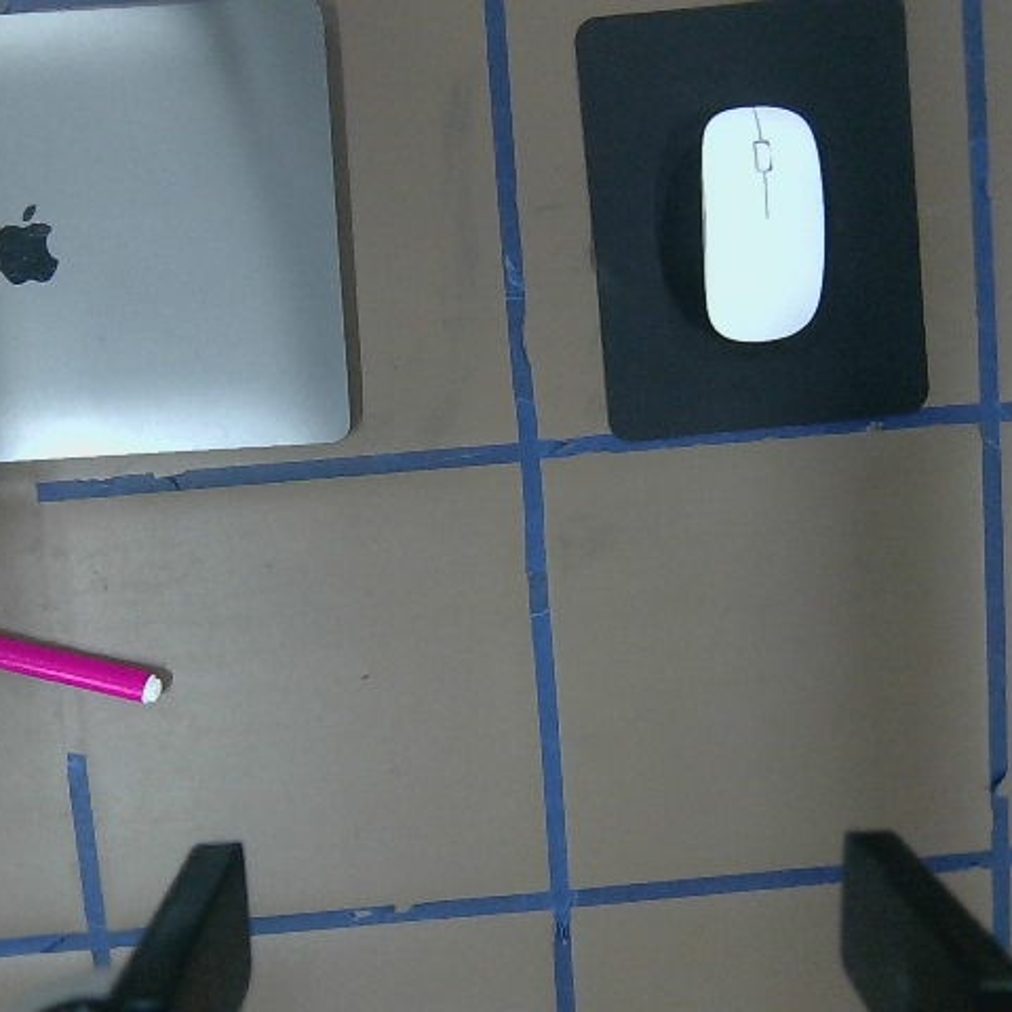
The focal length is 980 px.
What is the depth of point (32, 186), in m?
0.477
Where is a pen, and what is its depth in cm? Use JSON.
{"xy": [30, 660], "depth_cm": 49.4}
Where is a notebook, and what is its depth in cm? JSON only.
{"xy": [62, 235], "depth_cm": 47.9}
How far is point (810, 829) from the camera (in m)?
0.522
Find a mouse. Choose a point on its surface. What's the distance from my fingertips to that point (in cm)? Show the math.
Where the fingertips would meet: at (538, 859), depth: about 16.0 cm
Mouse: at (762, 222), depth: about 46.9 cm
Forward = object depth - fingertip depth = 46.9 - 16.0 = 30.9 cm
Right of the fingertips: about 13.0 cm
Down from the fingertips: about -19.3 cm
Straight-line distance = sqrt(forward^2 + right^2 + down^2) = sqrt(30.9^2 + 13.0^2 + (-19.3)^2) = 38.7 cm
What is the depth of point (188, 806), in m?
0.513
